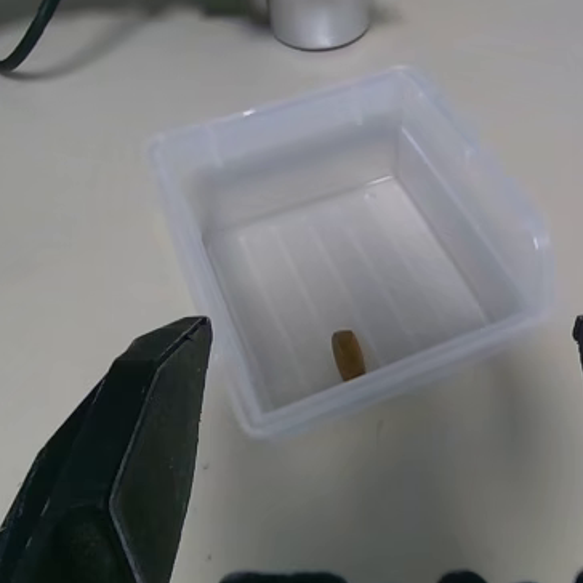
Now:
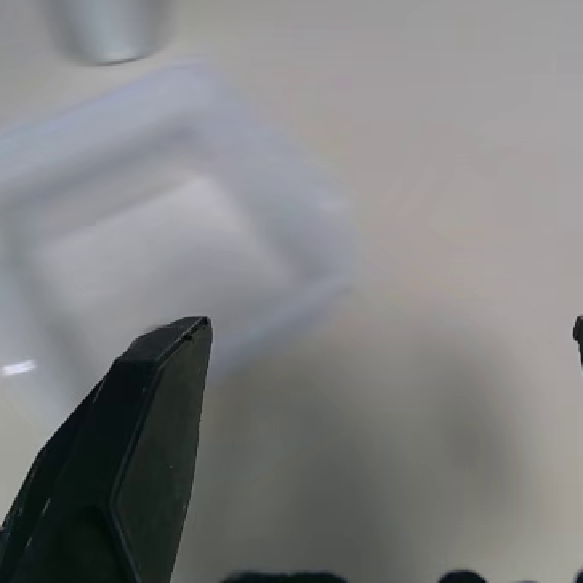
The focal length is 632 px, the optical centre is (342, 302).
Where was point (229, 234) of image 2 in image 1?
[412, 244]
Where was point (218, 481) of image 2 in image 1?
[381, 500]
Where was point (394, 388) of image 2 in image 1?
[571, 438]
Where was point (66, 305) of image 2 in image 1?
[248, 292]
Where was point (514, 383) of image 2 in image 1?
out of view
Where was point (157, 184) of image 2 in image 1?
[344, 181]
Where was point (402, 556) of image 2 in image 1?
out of view
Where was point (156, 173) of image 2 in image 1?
[344, 170]
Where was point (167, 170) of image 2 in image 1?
[355, 168]
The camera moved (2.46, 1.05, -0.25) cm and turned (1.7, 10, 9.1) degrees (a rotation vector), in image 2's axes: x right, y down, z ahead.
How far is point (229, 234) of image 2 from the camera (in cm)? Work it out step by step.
Same point in image 1: (412, 244)
Lens distortion: small
With the camera's turn undone = (412, 244) rotated by (-1.7, -10, -9.1) degrees = (293, 261)
Disparity in x = 293 - 229 = 64 px
Pixels from centre = 293 - 342 = -49 px
Depth = (focal length · move right - pixels from centre · move ahead) / disparity = (632 · 2.46 - (-49) · (-0.25)) / 64 = (1554.72 - 12.25) / 64 = 1542.47 / 64 = 24.1 cm
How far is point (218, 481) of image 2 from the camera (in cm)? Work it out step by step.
Same point in image 1: (381, 500)
Lens distortion: small
With the camera's turn undone = (381, 500) rotated by (-1.7, -10, -9.1) degrees = (303, 521)
Disparity in x = 303 - 218 = 85 px
Pixels from centre = 303 - 342 = -39 px
Depth = (focal length · move right - pixels from centre · move ahead) / disparity = (632 · 2.46 - (-39) · (-0.25)) / 85 = (1554.72 - 9.75) / 85 = 1544.97 / 85 = 18.2 cm
